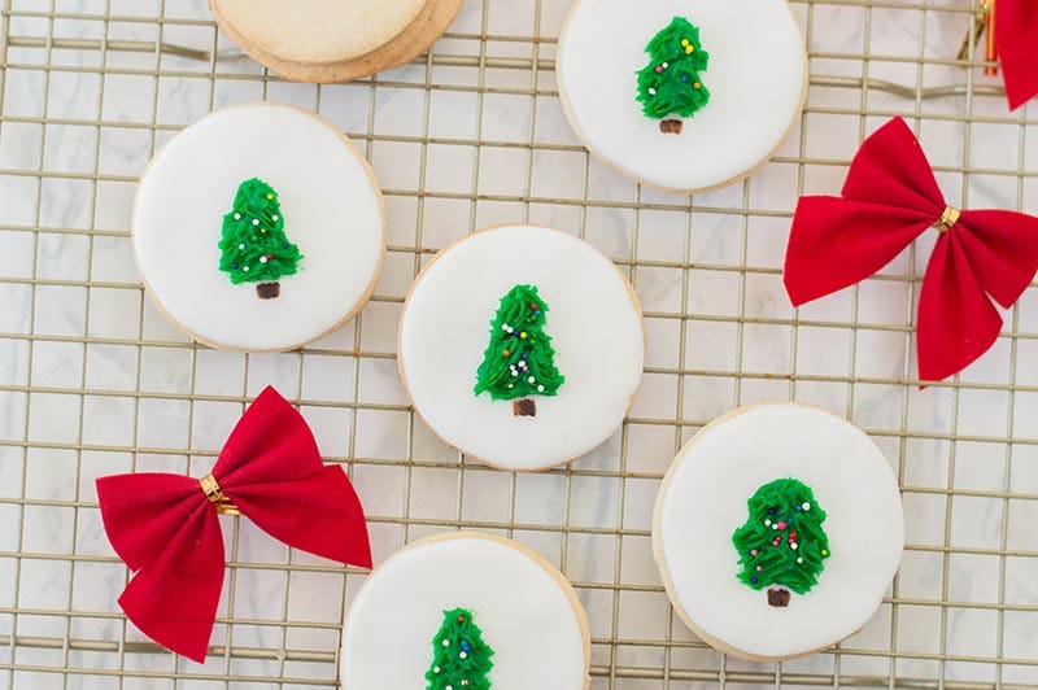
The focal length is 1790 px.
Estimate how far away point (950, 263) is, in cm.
48.9
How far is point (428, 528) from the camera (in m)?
0.50
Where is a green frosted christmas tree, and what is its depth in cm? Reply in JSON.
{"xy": [519, 353], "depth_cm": 48.0}
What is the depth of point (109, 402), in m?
0.51
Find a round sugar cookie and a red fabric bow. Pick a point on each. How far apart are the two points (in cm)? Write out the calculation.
Round sugar cookie: pixel (777, 531), depth ~ 48.0 cm
Red fabric bow: pixel (193, 528), depth ~ 48.6 cm
Offset across the image ~ 15.7 cm
Depth offset = 48.6 - 48.0 = 0.6 cm
Straight-line distance = sqrt(offset across the image**2 + depth offset**2) = sqrt(15.7**2 + 0.6**2) = 15.7 cm
